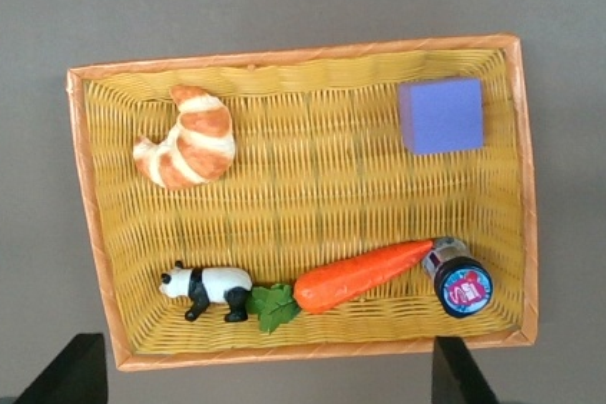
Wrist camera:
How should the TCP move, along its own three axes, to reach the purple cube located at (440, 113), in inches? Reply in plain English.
Using the gripper's own axes, the move from the fingertips to the purple cube located at (440, 113) is 5.0 inches right, 2.9 inches up and 12.6 inches forward.
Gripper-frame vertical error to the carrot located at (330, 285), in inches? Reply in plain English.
For the arm to point straight at the carrot located at (330, 285), its up/down shift in the gripper frame is 3.6 inches down.
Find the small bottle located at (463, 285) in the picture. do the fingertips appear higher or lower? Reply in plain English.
In the picture, the fingertips appear lower than the small bottle located at (463, 285).
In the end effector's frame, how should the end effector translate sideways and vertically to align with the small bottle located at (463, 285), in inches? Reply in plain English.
The alignment correction needed for the small bottle located at (463, 285) in the gripper's own frame is 5.8 inches right and 2.9 inches down.
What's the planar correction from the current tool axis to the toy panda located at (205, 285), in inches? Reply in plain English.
The sideways and vertical offset from the gripper's axis to the toy panda located at (205, 285) is 3.4 inches left and 3.6 inches down.
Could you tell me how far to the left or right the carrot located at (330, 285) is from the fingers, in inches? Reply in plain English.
Compared with the fingertips, the carrot located at (330, 285) sits off to the side by 1.4 inches right.
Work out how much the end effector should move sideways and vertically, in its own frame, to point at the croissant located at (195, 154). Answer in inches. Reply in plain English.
In the end effector's frame, pointing the fingers straight at the croissant located at (195, 154) calls for a shift of 3.5 inches left and 1.5 inches up.
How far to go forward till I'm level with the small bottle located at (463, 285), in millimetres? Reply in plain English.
The axial distance from the jaws to the small bottle located at (463, 285) is 307 millimetres.
